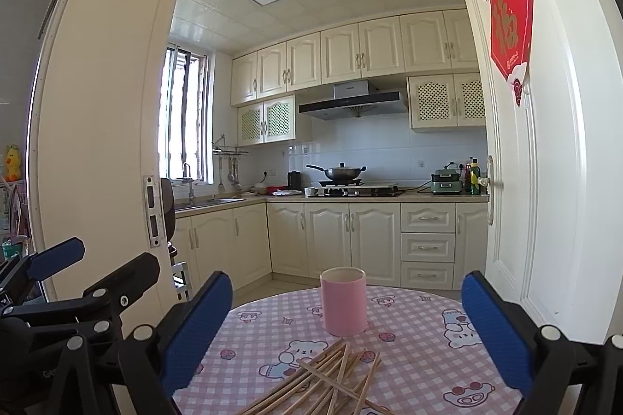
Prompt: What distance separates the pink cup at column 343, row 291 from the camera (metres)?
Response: 0.451

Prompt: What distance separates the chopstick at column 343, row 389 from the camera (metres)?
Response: 0.297

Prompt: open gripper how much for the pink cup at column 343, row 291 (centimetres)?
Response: 7.7

